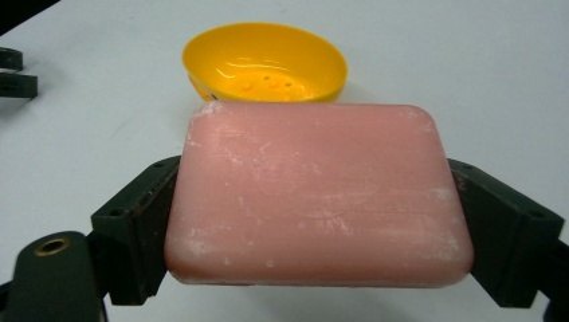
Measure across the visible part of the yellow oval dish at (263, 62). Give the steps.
Physical span ≈ 11.4 cm
Opposite edges: (184, 62), (345, 62)
Span in pixels = 345 − 184 = 161 px
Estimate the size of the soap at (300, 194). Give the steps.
Physical span ≈ 7.1 cm
Opposite edges: (174, 192), (456, 197)
Span in pixels = √((456 − 174)² + (197 − 192)²) = 282 px
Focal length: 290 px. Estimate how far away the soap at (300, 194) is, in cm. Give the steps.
Depth = focal length × physical span / span in pixels = 290 × 7.1 / 282 = 7.3 cm
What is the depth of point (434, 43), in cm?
26.2
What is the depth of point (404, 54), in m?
0.259
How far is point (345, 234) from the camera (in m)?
0.066
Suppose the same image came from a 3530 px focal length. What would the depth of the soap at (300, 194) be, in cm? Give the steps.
Depth = focal length × physical span / span in pixels = 3530 × 7.1 / 282 = 88.9 cm
